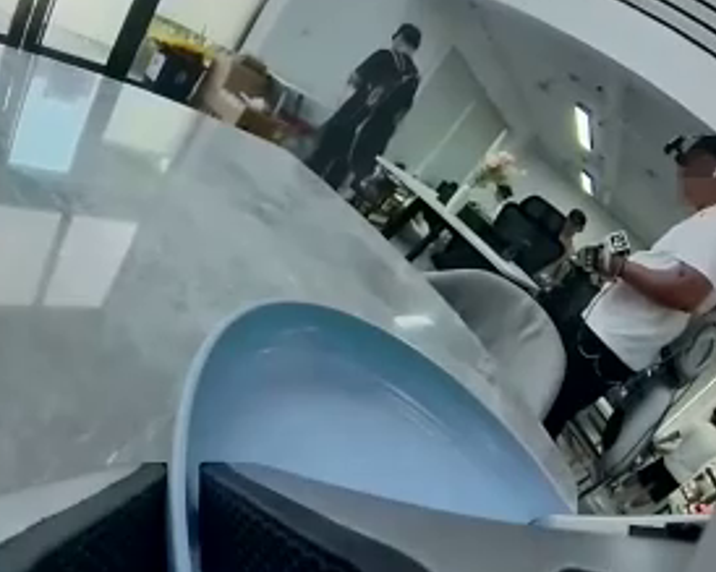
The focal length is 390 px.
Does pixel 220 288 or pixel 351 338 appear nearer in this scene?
pixel 351 338

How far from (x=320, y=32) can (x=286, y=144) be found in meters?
1.174

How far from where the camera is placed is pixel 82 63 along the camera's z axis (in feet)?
6.998

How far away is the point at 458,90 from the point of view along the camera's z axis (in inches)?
198.74

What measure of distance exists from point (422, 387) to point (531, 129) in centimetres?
735.8

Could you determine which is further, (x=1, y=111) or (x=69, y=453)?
(x=1, y=111)

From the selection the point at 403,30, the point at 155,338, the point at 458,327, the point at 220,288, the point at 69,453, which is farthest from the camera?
the point at 403,30

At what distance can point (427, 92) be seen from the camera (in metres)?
4.670

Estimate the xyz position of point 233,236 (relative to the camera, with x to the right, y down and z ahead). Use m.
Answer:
(-0.089, -0.037, 0.281)

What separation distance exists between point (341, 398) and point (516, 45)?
5.246 metres

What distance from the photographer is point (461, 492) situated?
188 mm

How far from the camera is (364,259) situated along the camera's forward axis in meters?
0.451

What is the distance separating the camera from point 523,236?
279.5cm

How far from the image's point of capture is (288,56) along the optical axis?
3.105 m

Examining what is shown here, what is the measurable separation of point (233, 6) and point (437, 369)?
3558 millimetres

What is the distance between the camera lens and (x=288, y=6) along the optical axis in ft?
9.222

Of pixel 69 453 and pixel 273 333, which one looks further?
pixel 273 333

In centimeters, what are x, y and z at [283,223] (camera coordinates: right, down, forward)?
(-6.7, -5.9, 37.1)

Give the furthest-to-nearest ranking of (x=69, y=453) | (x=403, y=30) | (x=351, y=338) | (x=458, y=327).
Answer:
(x=403, y=30) > (x=458, y=327) > (x=351, y=338) > (x=69, y=453)

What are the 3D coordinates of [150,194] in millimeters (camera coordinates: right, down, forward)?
(-139, -65, 243)

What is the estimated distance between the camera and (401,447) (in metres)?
0.179

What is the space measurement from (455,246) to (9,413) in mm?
2564

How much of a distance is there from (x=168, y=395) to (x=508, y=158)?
5.224 feet
